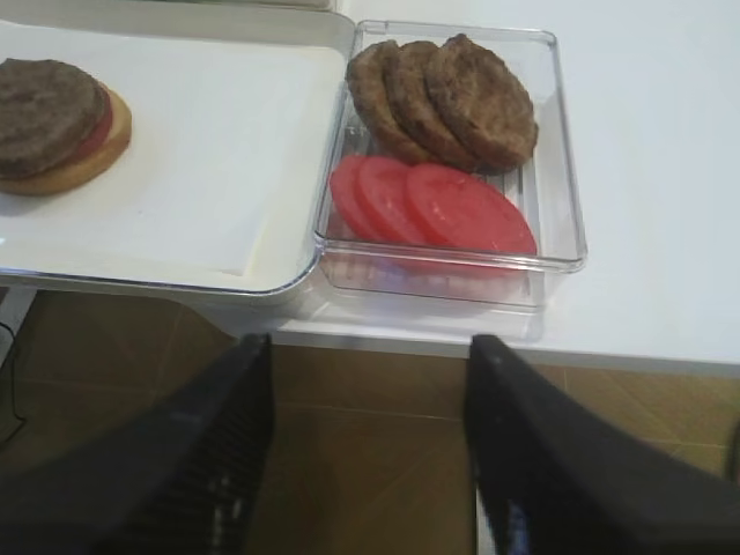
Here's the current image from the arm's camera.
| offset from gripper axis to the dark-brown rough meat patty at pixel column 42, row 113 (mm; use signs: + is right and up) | (-192, 25) |
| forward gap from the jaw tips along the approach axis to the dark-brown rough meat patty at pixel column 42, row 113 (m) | 0.24 |
